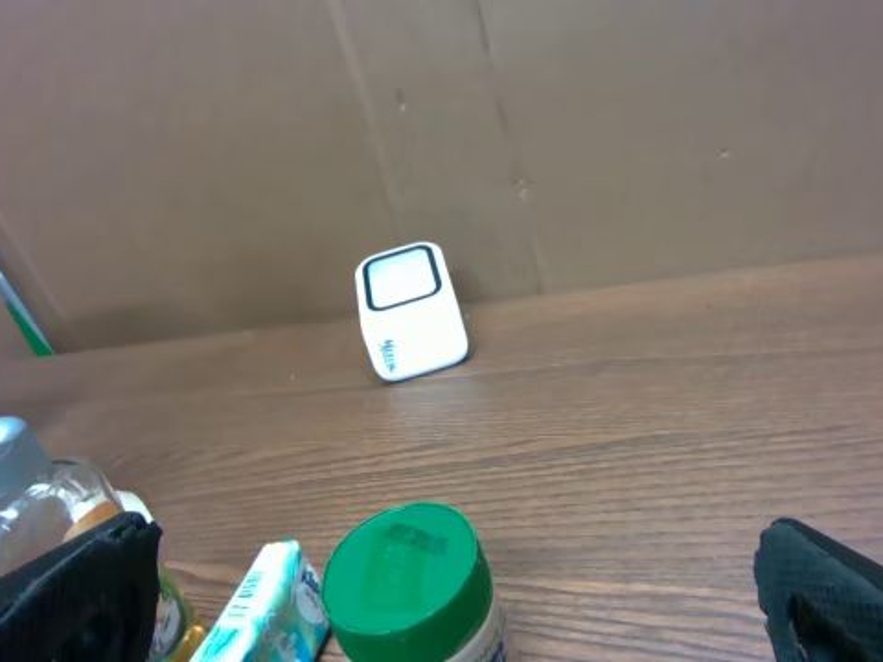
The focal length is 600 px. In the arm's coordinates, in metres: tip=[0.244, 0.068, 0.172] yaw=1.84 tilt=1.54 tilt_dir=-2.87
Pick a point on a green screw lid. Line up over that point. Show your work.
Green screw lid: pixel (407, 576)
Going straight down, the gripper lands: below the image
Offset right in the image ≈ -0.054 m
Offset up in the image ≈ 0.095 m
Image right, in the arm's axes = (cos(yaw), sin(yaw)) = (cos(1.84), sin(1.84)) = (-0.266, 0.964)
Image up, in the arm's axes = (-sin(yaw), cos(yaw)) = (-0.964, -0.266)
Move = offset right * image right + offset up * image up = -0.054 * (-0.266, 0.964) + 0.095 * (-0.964, -0.266) = (-0.077, -0.077) m
Goal = tip + move = (0.244, 0.068) + (-0.077, -0.077) = (0.167, -0.009) m
Length of the move = sqrt((-0.077)^2 + (-0.077)^2) = 0.109 m
Lined up already (within 0.02 m)? 0.109 >= 0.02, so no
